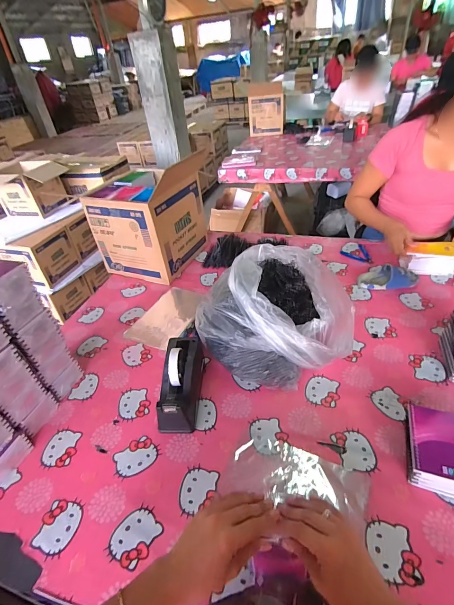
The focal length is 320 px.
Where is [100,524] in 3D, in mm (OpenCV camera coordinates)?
(-226, 398, 577)

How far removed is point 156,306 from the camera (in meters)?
1.09

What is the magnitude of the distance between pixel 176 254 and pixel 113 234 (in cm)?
22.1

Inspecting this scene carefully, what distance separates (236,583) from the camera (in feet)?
1.62

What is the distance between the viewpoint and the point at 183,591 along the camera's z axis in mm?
368

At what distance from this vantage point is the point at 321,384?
29.87 inches

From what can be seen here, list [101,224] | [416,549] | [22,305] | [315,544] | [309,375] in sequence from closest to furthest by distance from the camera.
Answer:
1. [315,544]
2. [416,549]
3. [22,305]
4. [309,375]
5. [101,224]

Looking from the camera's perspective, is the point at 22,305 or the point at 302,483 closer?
the point at 302,483

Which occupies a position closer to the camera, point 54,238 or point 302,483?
point 302,483

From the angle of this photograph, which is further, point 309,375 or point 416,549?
point 309,375

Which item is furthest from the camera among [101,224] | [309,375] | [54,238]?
[54,238]

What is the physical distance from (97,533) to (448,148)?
1356 mm

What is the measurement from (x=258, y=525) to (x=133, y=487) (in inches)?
12.53

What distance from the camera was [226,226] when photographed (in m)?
2.72

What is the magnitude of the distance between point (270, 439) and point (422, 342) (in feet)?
1.57

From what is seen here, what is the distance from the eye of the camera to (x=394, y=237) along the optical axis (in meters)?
1.04

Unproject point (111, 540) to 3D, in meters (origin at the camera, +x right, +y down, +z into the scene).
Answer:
(-0.199, 0.411, 0.555)

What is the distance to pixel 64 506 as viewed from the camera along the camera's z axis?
2.000ft

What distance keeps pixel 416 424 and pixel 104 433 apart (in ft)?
2.11

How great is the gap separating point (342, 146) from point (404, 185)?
1552 millimetres

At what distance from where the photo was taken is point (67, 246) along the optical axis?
2274 mm

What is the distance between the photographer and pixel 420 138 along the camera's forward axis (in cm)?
101.9

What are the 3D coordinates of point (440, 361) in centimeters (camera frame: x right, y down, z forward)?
(51.4, 14.3, 77.8)
